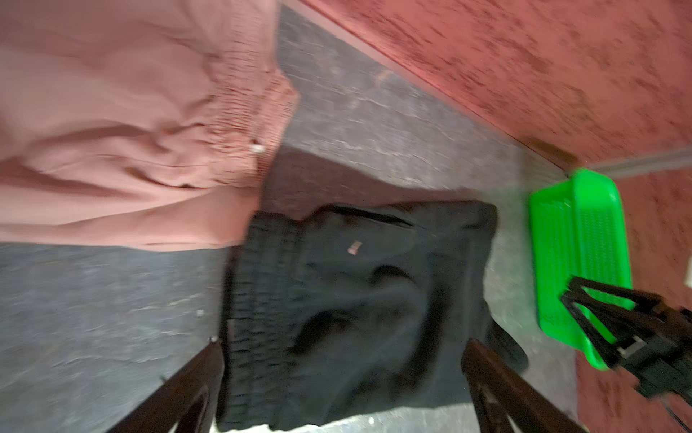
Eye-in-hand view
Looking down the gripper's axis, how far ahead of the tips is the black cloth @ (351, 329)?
Approximately 126 millimeters
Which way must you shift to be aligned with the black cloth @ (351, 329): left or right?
Right
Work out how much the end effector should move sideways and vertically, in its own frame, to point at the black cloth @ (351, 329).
12 millimeters right; 139 millimeters down
